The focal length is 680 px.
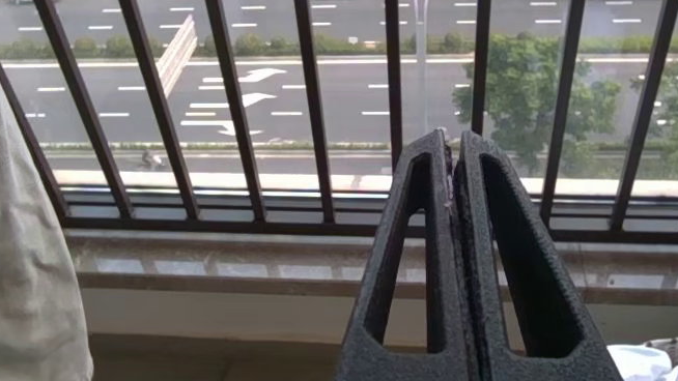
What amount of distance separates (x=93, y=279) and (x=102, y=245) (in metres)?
0.07

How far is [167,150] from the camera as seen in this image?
114.3 centimetres

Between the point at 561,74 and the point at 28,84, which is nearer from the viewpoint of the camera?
the point at 561,74

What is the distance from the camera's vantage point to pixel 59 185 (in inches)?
50.28

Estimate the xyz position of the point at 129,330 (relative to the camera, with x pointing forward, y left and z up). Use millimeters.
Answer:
(1363, 409, -275)

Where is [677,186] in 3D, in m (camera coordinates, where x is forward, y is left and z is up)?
(1.126, -0.587, 0.007)

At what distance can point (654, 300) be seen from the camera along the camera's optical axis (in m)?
1.11

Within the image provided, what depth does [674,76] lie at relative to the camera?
0.97 metres

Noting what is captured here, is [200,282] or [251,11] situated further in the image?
[200,282]

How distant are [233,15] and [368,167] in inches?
13.85

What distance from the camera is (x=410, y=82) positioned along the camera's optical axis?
1034 mm

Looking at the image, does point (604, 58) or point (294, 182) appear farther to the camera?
point (294, 182)

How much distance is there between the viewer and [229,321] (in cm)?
130.4

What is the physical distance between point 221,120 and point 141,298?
1.324 feet

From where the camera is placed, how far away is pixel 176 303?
131.0cm

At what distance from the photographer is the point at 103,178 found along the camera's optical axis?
125.8cm

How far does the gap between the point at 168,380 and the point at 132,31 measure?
26.64 inches

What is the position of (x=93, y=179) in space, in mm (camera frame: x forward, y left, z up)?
(1271, 445, 21)

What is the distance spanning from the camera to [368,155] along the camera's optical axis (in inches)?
45.63

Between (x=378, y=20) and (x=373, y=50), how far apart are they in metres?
0.05

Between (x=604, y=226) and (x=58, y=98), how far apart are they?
3.091 feet
